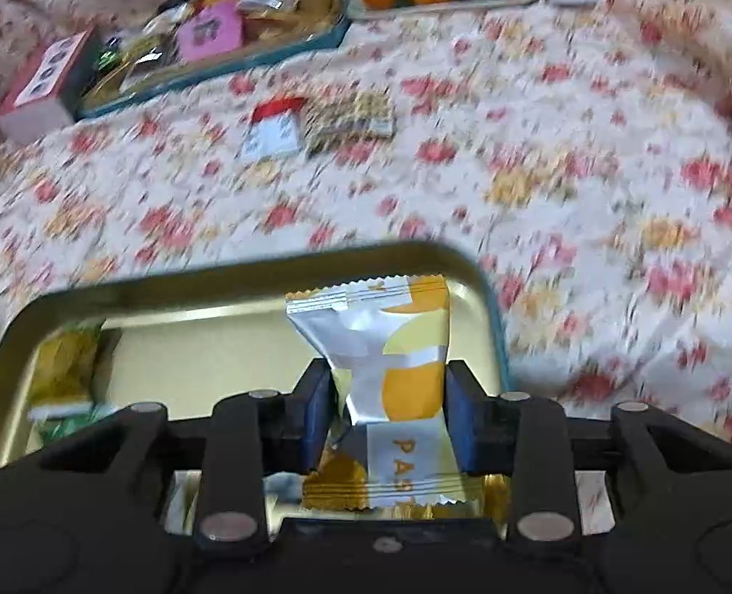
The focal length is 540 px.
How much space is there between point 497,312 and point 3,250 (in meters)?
0.442

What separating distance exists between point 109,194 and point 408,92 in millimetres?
270

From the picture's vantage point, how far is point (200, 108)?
0.458 m

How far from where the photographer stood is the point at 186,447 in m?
0.088

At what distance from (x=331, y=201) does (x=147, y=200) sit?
16.7 cm

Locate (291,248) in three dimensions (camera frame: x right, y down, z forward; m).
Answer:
(-0.046, -0.030, 0.333)

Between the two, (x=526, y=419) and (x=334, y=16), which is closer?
(x=526, y=419)

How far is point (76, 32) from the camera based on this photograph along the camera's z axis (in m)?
0.586

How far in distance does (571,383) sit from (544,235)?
0.086m

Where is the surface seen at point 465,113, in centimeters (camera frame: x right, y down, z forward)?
(7.2, -13.2, 36.9)

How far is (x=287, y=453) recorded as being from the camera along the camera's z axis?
95mm

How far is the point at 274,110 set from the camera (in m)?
0.420

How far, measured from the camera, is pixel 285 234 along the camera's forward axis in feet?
1.121

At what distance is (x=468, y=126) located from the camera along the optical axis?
358 millimetres

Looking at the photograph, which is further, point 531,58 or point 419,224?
point 531,58

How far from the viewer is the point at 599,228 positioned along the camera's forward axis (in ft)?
0.918

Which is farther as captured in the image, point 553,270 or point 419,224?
point 419,224

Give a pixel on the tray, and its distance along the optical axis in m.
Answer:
[233,273], 0.297 m
